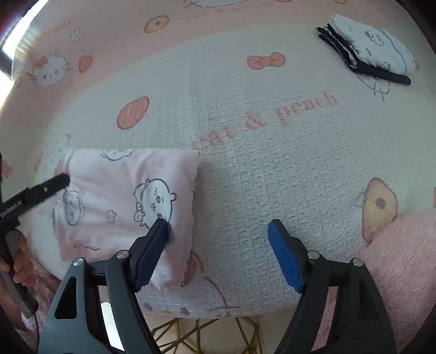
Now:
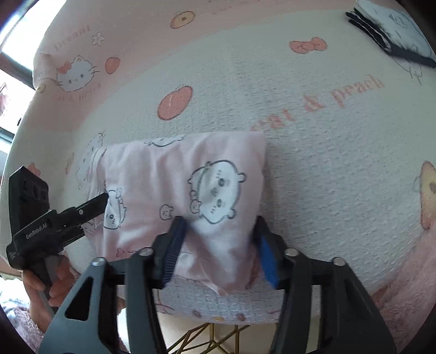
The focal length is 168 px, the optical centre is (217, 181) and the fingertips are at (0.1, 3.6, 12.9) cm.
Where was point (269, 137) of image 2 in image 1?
[206, 153]
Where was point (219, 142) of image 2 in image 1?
[158, 161]
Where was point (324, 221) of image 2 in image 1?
[255, 230]
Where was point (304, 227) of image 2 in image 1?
[237, 235]
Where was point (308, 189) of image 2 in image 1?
[240, 201]
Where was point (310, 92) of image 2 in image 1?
[254, 109]
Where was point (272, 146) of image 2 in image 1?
[208, 161]
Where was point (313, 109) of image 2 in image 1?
[254, 126]
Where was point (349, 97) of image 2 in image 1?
[294, 115]
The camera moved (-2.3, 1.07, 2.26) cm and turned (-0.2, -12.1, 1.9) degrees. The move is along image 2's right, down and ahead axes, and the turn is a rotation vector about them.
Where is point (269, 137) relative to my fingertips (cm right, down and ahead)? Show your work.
Match in image 1: (206, 153)
Lens distortion: too large to triangulate
Estimated depth ≈ 14.6 cm
Right of the camera ≈ 4.8 cm
Down from the camera ≈ -4.1 cm
Offset = (right, down, depth) - fingertips = (4.8, -4.1, 14.6) - (0.1, 3.6, 12.9) = (4.7, -7.7, 1.7) cm
Is that point where the fingertips would close? no
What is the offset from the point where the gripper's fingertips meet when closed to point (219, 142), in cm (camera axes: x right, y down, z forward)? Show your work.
Match in image 1: (158, 161)
Lens distortion: too large to triangulate
Estimated depth ≈ 11.9 cm
Right of the camera = (x - centre x) · depth / focal length = (219 - 217) · 11.9 / 168 = 0.1 cm
Down from the camera = (y - centre y) · depth / focal length = (142 - 181) · 11.9 / 168 = -2.8 cm
Offset = (right, down, depth) - fingertips = (0.1, -2.8, 11.9) - (0.1, 3.6, 12.9) = (0.0, -6.4, -1.0) cm
Is that point where the fingertips would close? no
